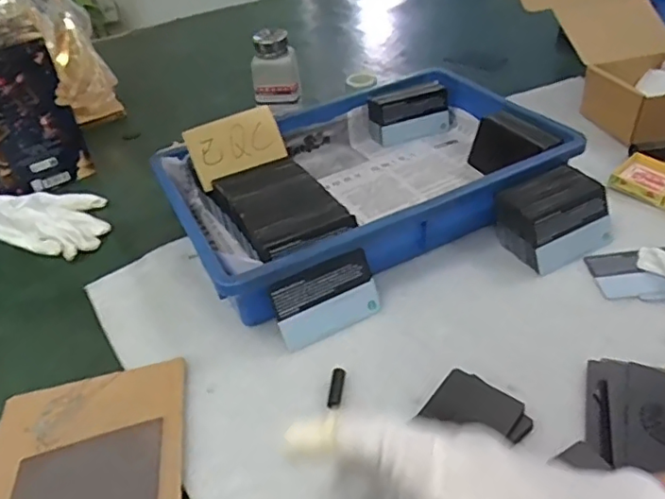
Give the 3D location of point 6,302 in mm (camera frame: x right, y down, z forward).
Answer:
(-298, 49, 524)

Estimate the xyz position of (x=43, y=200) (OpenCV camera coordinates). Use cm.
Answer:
(-31.9, -5.4, 63.4)

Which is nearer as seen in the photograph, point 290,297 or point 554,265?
point 290,297

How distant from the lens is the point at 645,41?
720mm

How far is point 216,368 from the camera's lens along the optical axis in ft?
1.458

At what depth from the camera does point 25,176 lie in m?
0.655

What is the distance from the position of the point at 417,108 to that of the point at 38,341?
1.473ft

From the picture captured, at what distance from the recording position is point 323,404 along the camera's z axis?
408 mm

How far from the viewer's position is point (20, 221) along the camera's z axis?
0.599 metres

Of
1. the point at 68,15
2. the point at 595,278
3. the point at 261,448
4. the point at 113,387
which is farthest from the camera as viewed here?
the point at 68,15

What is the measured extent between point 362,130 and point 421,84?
0.291ft

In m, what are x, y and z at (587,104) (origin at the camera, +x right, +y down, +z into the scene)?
(0.304, -0.173, 0.686)

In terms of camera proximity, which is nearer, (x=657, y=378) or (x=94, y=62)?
(x=657, y=378)

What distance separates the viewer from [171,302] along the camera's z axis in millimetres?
501

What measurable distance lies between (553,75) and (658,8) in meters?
0.201

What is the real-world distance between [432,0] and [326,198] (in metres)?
0.804

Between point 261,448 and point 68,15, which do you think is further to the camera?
point 68,15

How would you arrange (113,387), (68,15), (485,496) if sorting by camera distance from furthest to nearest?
(68,15) → (113,387) → (485,496)

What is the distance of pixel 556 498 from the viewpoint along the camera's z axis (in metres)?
0.206

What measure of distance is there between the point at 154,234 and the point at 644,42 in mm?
639

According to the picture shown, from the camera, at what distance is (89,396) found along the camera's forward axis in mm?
427

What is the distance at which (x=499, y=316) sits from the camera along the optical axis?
46.0cm

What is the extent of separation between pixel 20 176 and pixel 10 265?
0.134 meters
